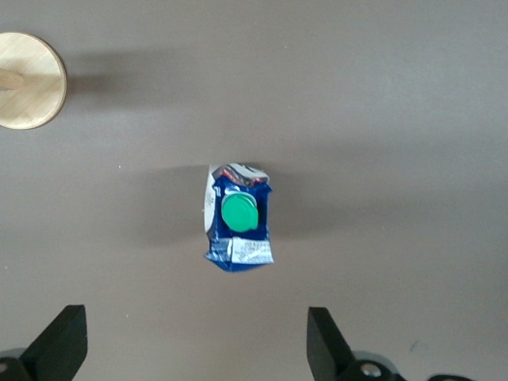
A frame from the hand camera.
How much farther forward along the gripper's pointing direction is the milk at pixel 239,213 than the fingertips? Reply in plain English.
The milk at pixel 239,213: 6.4 inches.

Which way to the milk at pixel 239,213 from the tool tip, left or right? Reply in plain English.
It's right for the milk at pixel 239,213.

How far is the milk at pixel 239,213 displaced vertically from the end effector's aim, in the end effector frame? Reply in plain English.
Target offset 1.0 inches up.

